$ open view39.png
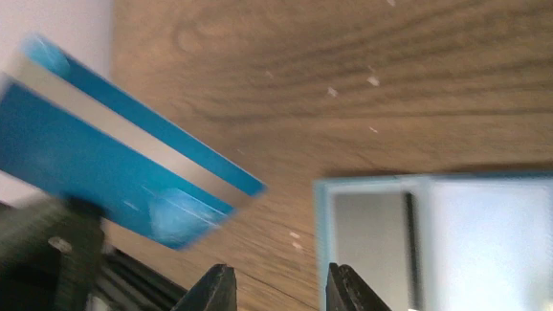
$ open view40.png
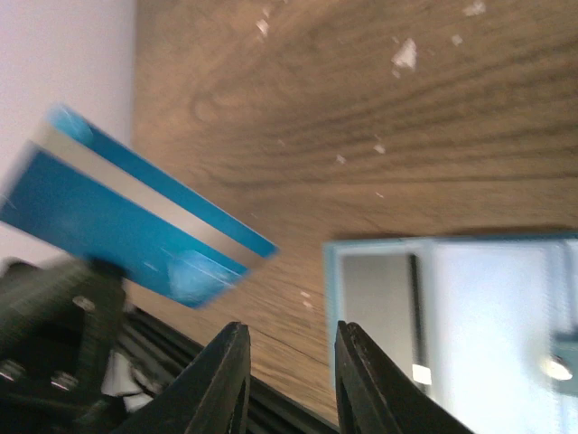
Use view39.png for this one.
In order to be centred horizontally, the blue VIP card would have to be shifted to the right.
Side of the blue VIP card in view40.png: left.
